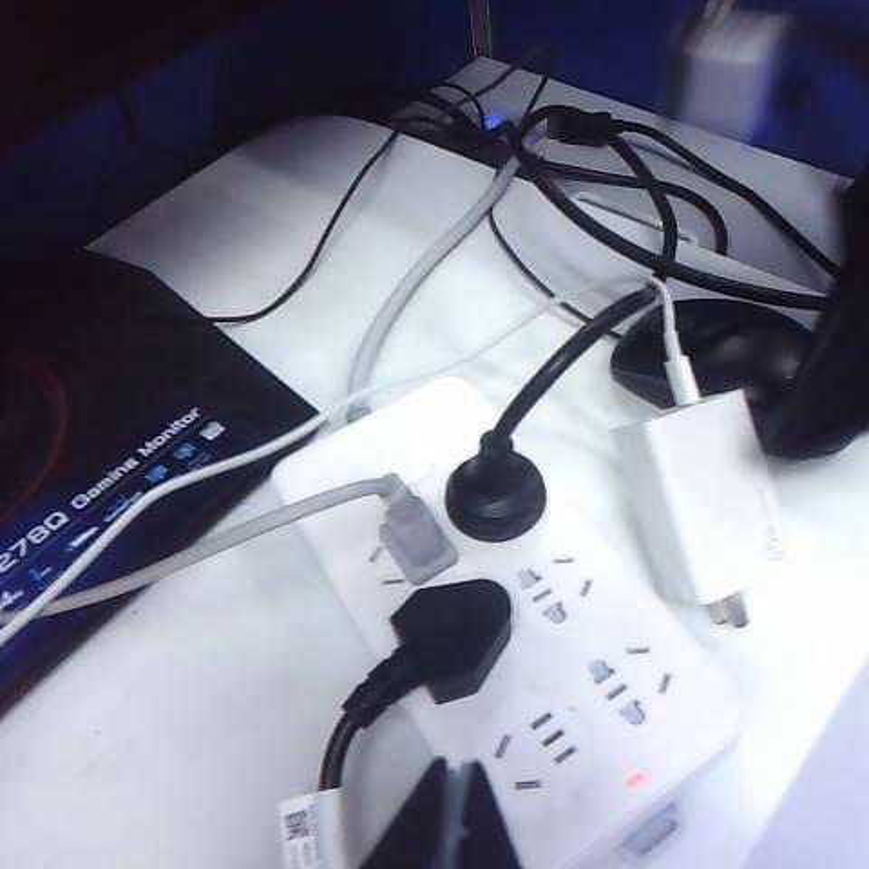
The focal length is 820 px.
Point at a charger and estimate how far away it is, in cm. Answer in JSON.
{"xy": [696, 471], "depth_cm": 29.5}
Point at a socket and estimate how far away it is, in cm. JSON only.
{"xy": [603, 706], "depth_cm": 26.4}
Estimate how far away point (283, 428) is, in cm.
37.0
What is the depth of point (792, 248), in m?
0.533
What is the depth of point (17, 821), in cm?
28.1
